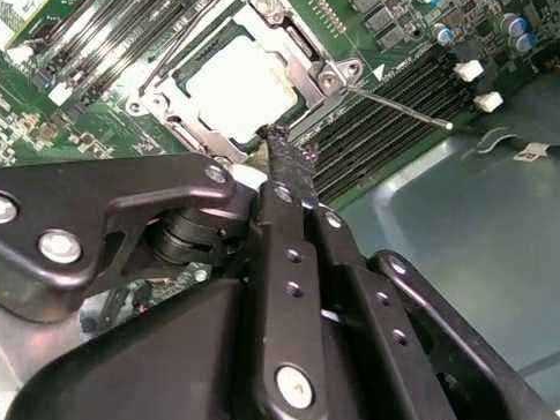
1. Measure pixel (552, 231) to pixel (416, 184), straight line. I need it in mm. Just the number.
79
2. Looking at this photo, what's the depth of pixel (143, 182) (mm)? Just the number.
94
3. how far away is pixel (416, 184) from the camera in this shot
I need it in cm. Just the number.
24.8
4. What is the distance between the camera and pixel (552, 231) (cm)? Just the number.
17.8
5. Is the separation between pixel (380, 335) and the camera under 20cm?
Yes
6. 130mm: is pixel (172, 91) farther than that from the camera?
Yes
